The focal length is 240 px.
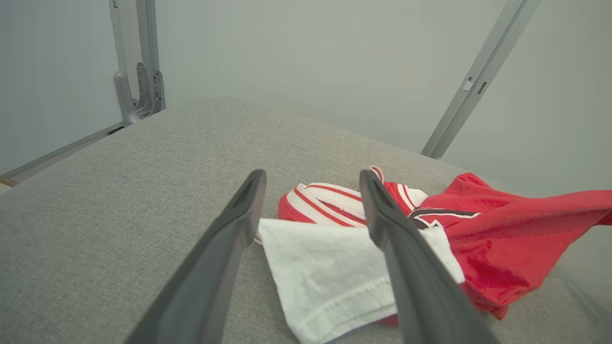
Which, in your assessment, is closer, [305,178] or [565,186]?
[305,178]

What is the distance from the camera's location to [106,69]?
606mm

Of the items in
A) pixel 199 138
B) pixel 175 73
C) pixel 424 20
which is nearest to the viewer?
pixel 199 138

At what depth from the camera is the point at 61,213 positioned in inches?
7.27

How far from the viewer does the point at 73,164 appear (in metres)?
0.23

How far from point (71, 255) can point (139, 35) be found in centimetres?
73.7

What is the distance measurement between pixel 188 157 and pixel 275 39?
454 mm

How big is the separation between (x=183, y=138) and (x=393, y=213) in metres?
0.30

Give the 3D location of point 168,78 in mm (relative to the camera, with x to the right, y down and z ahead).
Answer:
(-439, -275, 728)

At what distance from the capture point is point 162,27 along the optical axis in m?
0.64

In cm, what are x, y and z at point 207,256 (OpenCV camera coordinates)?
(-2.8, 2.6, 6.6)

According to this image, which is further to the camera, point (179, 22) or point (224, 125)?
point (179, 22)

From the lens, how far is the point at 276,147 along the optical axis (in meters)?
0.33

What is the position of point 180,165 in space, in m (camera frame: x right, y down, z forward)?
(-0.141, 0.000, 0.260)

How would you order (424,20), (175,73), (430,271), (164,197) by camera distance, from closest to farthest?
1. (430,271)
2. (164,197)
3. (424,20)
4. (175,73)

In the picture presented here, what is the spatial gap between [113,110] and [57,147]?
0.18m

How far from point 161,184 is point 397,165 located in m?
0.32

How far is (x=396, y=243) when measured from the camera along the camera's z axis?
7.5 centimetres

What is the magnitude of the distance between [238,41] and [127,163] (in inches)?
19.50

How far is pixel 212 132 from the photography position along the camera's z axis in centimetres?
32.8

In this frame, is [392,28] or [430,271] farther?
[392,28]

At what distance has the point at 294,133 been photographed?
0.38 m

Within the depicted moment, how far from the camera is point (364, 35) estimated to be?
551 millimetres
